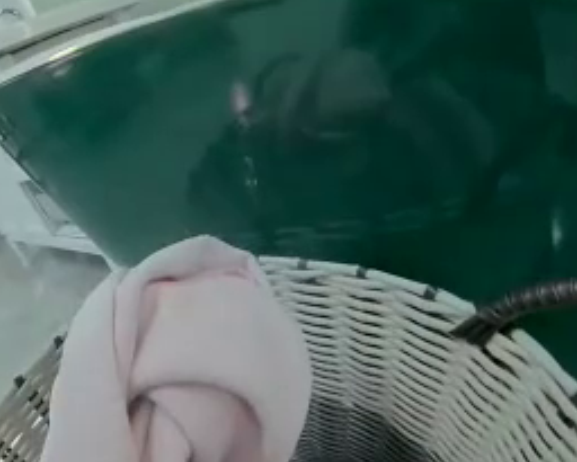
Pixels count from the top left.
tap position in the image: Tap not visible
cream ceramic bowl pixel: Not found
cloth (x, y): (174, 372)
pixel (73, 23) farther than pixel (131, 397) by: 64.9 centimeters
